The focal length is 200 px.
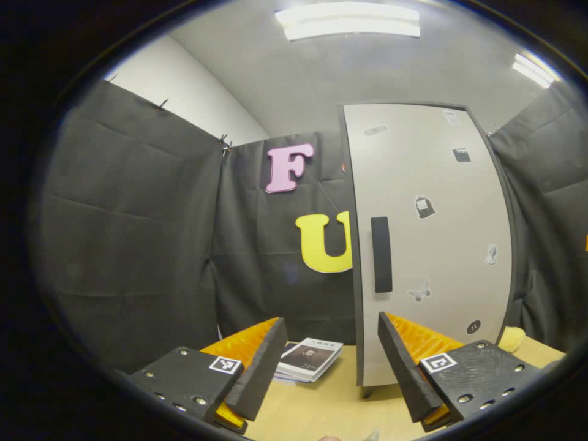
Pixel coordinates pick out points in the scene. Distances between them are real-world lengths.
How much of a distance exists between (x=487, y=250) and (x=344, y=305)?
0.742 meters

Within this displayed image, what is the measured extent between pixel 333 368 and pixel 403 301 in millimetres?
586

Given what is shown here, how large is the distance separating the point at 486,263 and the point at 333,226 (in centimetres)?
74.8

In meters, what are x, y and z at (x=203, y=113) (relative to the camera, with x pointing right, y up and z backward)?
(-0.932, 1.152, -1.477)

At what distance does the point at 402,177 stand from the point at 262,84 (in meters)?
2.323

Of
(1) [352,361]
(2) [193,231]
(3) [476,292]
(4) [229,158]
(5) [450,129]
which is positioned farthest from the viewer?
(4) [229,158]

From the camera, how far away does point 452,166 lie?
33.2cm

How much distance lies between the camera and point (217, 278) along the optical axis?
1.055 m

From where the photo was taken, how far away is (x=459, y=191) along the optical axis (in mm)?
318

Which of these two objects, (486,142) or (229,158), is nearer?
(486,142)

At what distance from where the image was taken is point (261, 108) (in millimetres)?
2249

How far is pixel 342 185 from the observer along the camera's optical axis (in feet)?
3.366

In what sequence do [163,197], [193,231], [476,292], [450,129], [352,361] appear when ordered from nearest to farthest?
[476,292], [450,129], [352,361], [163,197], [193,231]

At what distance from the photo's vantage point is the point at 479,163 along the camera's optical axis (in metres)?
0.304

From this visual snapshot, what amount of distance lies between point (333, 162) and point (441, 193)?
818 mm

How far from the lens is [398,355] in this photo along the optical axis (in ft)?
0.243

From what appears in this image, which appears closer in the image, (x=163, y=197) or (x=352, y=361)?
(x=352, y=361)

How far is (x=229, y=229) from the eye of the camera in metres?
1.112

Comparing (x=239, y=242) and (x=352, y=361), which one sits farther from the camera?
(x=239, y=242)

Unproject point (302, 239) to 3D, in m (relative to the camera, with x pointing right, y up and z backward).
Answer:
(0.041, -0.112, -0.997)

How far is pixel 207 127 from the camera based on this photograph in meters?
1.563

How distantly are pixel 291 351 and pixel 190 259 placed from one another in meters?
0.723

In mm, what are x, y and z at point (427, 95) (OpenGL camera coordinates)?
(1485, 1748, -1452)
